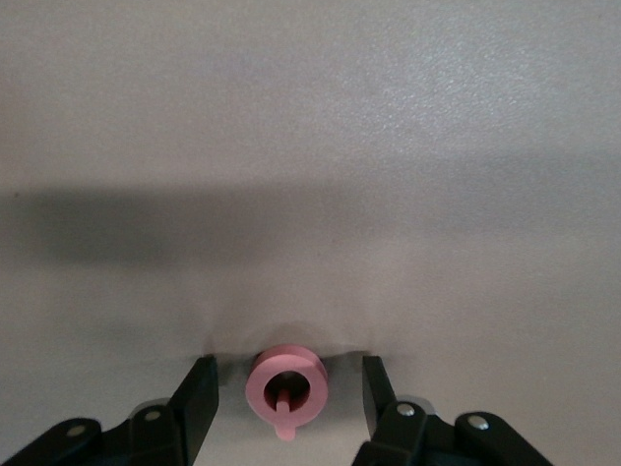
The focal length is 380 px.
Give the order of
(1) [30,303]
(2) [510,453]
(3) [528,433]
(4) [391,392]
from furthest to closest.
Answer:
1. (3) [528,433]
2. (1) [30,303]
3. (4) [391,392]
4. (2) [510,453]

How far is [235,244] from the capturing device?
14.5 centimetres

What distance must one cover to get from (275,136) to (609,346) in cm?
16.5

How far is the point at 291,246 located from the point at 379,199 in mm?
38

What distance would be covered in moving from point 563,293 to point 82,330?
0.638ft

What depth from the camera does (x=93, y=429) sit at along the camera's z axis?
0.105 m

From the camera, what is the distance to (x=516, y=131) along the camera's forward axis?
14.0 cm

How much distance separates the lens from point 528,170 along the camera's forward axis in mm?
144

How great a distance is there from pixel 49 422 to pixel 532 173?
21.8cm

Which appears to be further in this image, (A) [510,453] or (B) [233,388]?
(B) [233,388]

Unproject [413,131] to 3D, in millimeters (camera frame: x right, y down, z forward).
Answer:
(38, -37, 139)

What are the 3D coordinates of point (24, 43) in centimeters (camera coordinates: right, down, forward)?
(-9.6, -6.3, 12.8)

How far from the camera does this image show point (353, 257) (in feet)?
0.484

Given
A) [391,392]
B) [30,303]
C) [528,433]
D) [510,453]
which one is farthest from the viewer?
[528,433]

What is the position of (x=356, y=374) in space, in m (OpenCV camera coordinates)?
(0.019, 0.059, 0.158)

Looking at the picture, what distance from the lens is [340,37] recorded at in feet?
0.431

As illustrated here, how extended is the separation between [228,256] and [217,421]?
0.073 meters

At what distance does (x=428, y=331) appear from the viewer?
15.5 centimetres

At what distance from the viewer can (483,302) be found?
0.504 ft

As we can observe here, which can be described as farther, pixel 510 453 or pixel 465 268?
pixel 465 268

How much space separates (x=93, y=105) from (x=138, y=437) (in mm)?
108

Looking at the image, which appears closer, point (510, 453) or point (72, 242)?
point (510, 453)

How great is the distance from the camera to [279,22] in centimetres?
13.0
